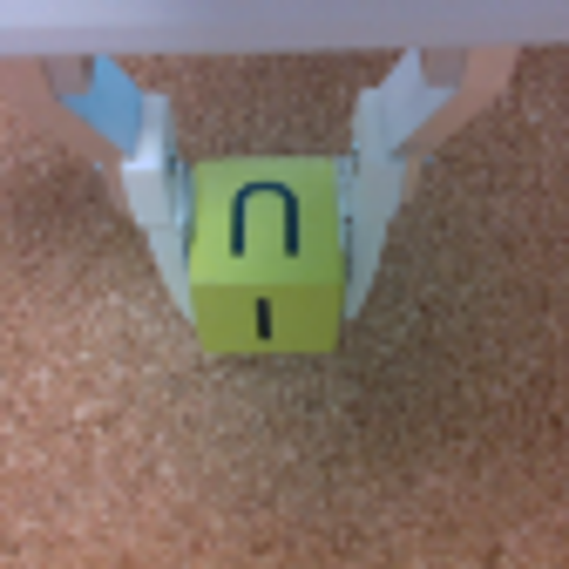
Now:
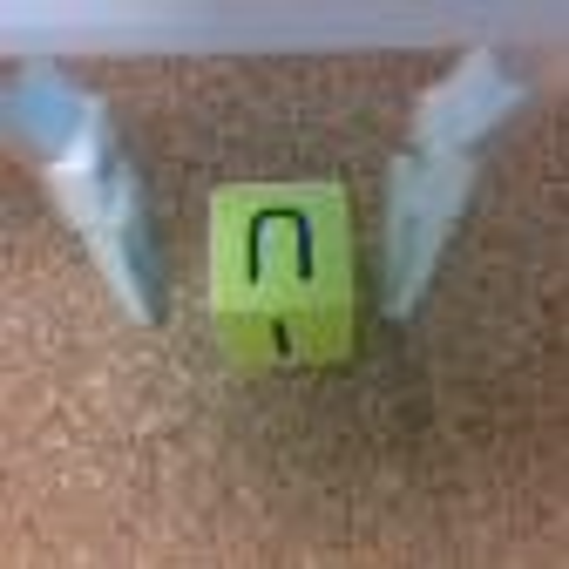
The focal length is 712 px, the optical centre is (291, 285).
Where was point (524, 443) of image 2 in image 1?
[401, 424]
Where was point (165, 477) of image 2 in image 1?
[98, 456]
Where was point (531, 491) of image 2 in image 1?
[404, 463]
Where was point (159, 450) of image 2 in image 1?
[93, 433]
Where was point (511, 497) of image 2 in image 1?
[387, 469]
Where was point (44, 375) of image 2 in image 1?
out of view
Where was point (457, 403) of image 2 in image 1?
[348, 391]
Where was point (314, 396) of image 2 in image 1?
[228, 386]
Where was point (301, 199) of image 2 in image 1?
moved
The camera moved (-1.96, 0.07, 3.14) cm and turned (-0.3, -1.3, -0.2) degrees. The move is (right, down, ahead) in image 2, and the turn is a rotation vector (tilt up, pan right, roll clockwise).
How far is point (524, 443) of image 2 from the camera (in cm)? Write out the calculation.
Same point in image 1: (401, 424)
Lens distortion: small
With the camera's turn undone = (401, 424) rotated by (0.3, 1.3, 0.2) degrees = (417, 421)
Disparity in x = 417 - 524 = -107 px
Pixels from centre = 417 - 291 = 126 px
Depth = (focal length * move right - pixels from centre * move ahead) / disparity = (712 * (-1.96) - 126 * 3.14) / (-107) = (-1395.52 - 395.64) / (-107) = -1791.16 / (-107) = 16.7 cm
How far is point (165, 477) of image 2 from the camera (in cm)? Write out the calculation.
Same point in image 1: (98, 456)
Lens distortion: small
With the camera's turn undone = (98, 456) rotated by (0.3, 1.3, 0.2) degrees = (115, 450)
Disparity in x = 115 - 165 = -50 px
Pixels from centre = 115 - 291 = -176 px
Depth = (focal length * move right - pixels from centre * move ahead) / disparity = (712 * (-1.96) - (-176) * 3.14) / (-50) = (-1395.52 - (-552.64)) / (-50) = -842.88 / (-50) = 16.9 cm
